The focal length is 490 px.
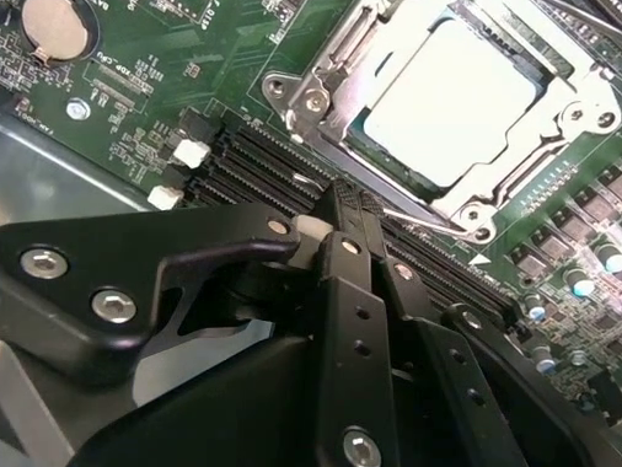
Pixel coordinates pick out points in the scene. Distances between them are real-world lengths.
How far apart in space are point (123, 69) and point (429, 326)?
0.421 feet

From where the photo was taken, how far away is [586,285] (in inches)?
7.35

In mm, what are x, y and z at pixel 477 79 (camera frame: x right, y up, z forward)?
(50, 47, 148)

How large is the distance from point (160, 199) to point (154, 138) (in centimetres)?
2.4

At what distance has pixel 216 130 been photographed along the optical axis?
0.499 ft

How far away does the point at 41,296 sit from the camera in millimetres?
65

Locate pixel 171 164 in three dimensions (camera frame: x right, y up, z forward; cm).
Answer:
(-4.6, 2.3, 16.0)

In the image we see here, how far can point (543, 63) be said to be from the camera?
0.487 feet

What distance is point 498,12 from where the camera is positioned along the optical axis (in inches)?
5.60

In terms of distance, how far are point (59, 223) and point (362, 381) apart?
5.5cm

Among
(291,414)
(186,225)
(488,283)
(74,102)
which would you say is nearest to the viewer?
(291,414)

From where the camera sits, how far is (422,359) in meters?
0.09

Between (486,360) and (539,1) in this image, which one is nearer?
(486,360)

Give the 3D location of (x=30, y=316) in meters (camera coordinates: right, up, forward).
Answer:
(-0.038, -0.011, 0.065)

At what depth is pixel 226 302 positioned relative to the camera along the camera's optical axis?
0.11m

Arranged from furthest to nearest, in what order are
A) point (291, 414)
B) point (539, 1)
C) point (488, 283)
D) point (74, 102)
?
point (488, 283), point (74, 102), point (539, 1), point (291, 414)

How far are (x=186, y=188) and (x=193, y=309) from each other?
0.236 ft

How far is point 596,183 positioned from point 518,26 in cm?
6.5

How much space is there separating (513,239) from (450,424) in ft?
0.41

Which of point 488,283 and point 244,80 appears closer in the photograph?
point 244,80

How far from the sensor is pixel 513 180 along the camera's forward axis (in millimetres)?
168

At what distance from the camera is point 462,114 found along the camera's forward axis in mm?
155

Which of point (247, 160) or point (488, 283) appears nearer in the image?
point (247, 160)
